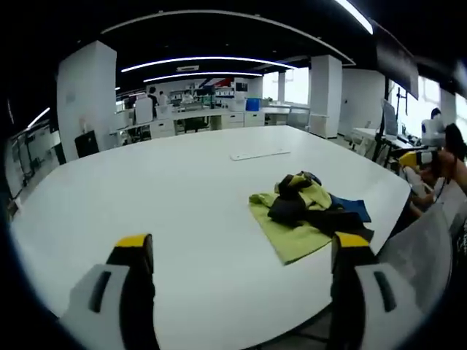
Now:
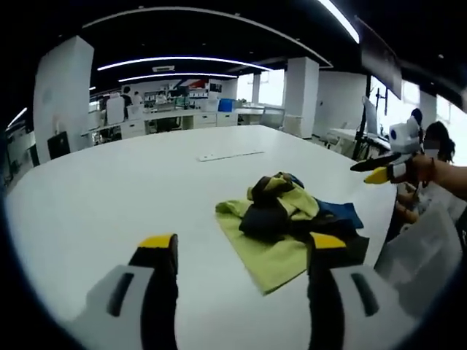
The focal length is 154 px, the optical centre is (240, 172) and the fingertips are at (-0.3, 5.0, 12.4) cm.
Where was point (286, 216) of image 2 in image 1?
[304, 206]
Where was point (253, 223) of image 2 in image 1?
[279, 211]
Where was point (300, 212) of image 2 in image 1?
[315, 204]
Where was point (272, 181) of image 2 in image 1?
[294, 179]
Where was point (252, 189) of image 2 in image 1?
[279, 184]
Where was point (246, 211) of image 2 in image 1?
[273, 202]
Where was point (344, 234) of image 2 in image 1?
[352, 226]
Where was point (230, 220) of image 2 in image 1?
[260, 209]
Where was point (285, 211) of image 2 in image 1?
[304, 203]
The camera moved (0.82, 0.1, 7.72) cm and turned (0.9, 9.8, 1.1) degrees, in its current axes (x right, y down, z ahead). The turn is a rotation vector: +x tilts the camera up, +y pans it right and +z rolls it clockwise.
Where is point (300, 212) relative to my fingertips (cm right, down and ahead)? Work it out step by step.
In image 1: (315, 204)
Lens distortion: too large to triangulate
Estimated depth ≈ 26.5 cm
Right of the camera ≈ 11.2 cm
Down from the camera ≈ 7.5 cm
From the fingertips = (right, down, depth) - fingertips = (11.2, 7.5, 26.5) - (-0.3, 5.0, 12.4) = (11.5, 2.5, 14.1) cm
If I closed now, would that point be between the fingertips? no
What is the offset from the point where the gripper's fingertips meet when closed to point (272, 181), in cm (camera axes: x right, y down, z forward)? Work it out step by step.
In image 1: (294, 179)
Lens distortion: small
Without the rotation = (294, 179) rotated by (-0.9, -9.8, -1.1) degrees = (266, 180)
Parallax in x = 266 - 272 = -6 px, too small to triangulate
Estimated depth ≈ 29.8 cm
Right of the camera ≈ 6.4 cm
Down from the camera ≈ 1.9 cm
From the fingertips = (right, down, depth) - fingertips = (6.4, 1.9, 29.8) - (-0.3, 5.0, 12.4) = (6.7, -3.1, 17.4) cm
If I closed now, would that point be between the fingertips? no
